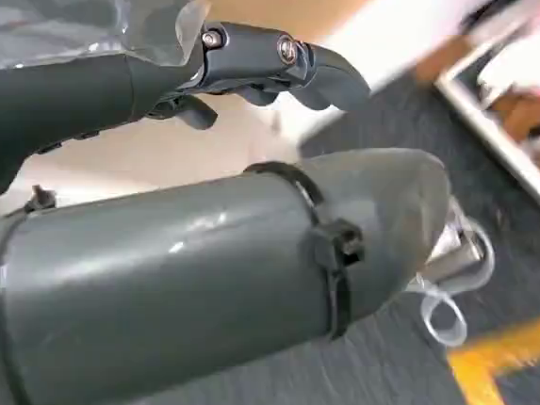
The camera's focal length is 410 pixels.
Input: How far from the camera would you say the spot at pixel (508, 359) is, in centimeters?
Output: 58.5 centimeters
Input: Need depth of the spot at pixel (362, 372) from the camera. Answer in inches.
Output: 28.8 inches
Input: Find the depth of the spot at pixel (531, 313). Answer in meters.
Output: 0.586 meters
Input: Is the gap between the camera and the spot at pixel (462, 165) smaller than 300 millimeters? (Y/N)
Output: N
